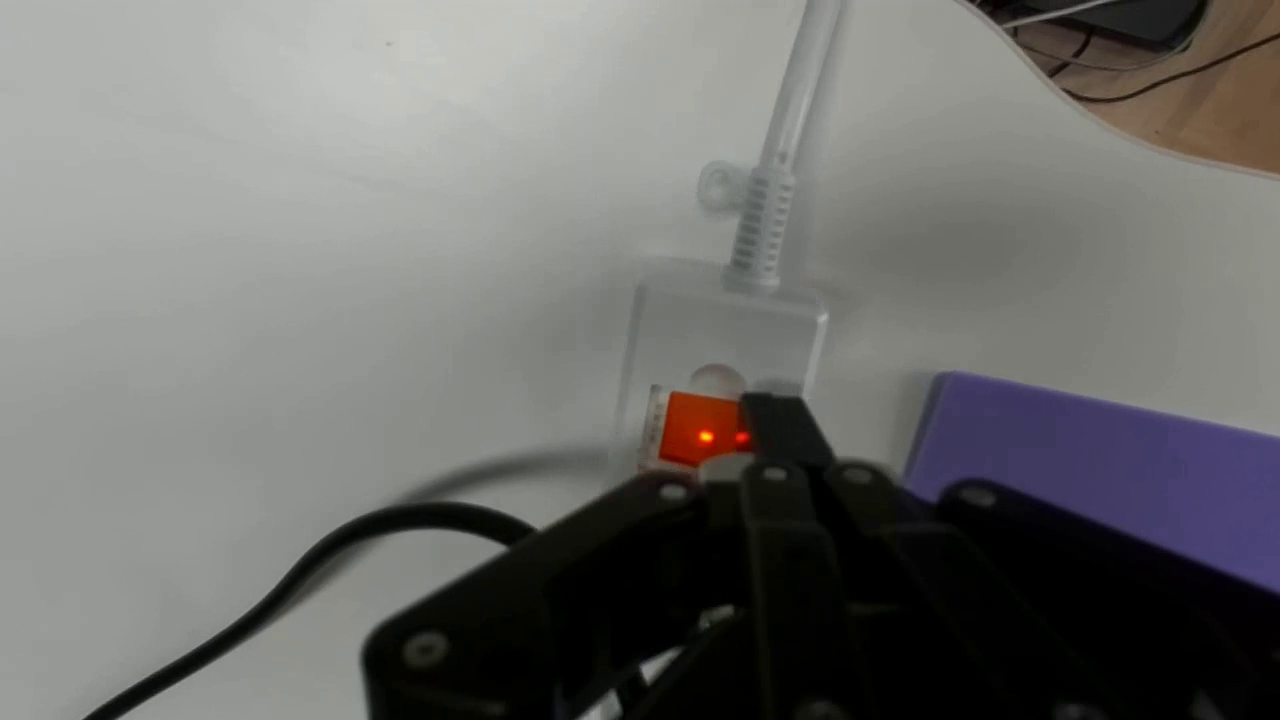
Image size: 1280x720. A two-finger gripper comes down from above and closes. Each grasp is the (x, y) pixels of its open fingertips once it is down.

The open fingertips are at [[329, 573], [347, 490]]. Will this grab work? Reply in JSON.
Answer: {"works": false, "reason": "too_narrow"}

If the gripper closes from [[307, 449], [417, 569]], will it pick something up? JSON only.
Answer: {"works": true}

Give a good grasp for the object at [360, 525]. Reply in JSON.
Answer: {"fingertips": [[304, 496], [370, 568]]}

